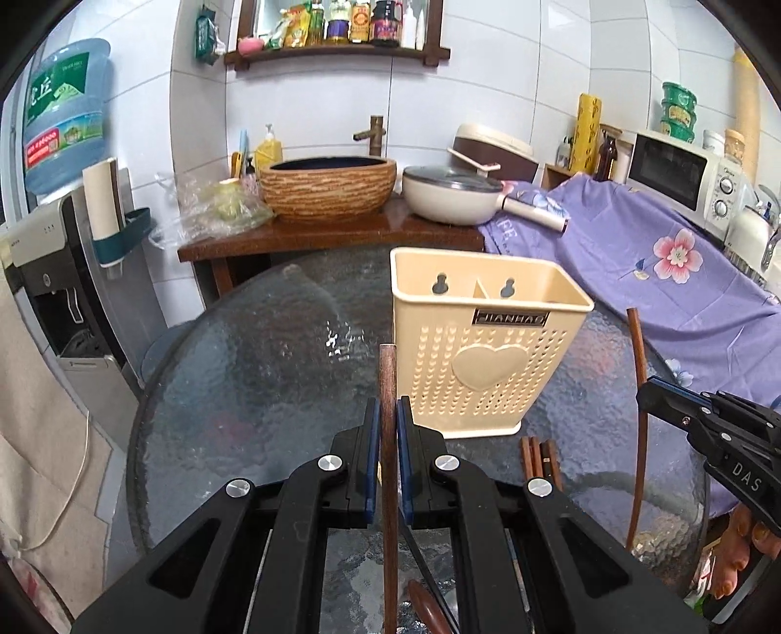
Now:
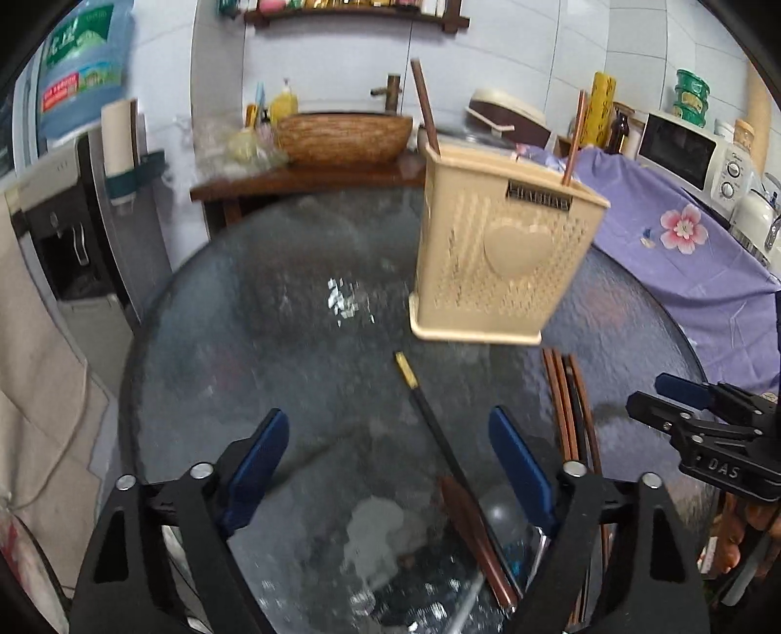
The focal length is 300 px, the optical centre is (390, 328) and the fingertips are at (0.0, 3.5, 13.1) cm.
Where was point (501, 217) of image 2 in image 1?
[469, 340]
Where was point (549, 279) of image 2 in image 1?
[525, 383]
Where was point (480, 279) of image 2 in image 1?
[452, 392]
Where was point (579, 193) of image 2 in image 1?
[556, 306]
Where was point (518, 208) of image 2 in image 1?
[487, 330]
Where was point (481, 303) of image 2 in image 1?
[455, 409]
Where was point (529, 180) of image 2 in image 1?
[498, 305]
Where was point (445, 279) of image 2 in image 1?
[415, 395]
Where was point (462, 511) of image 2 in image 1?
[422, 608]
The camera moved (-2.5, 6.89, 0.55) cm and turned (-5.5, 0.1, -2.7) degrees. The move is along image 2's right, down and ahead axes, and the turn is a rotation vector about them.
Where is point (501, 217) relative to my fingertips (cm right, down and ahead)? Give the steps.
Match in image 1: (469, 340)
Lens distortion: too large to triangulate
Estimated depth ≈ 18.6 cm
Right of the camera ≈ 7.7 cm
Down from the camera ≈ -7.6 cm
From the fingertips = (right, down, depth) - fingertips = (7.7, -7.6, 18.6) - (0.0, 3.5, 13.1) = (7.7, -11.1, 5.5) cm
Between the fingers? no
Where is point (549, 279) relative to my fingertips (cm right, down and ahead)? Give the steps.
Match in image 1: (525, 383)
Lens distortion: too large to triangulate
Estimated depth ≈ 22.2 cm
Right of the camera ≈ 13.2 cm
Down from the camera ≈ -4.1 cm
From the fingertips = (right, down, depth) - fingertips = (13.2, -4.1, 22.2) - (0.0, 3.5, 13.1) = (13.2, -7.6, 9.1) cm
Between the fingers? no
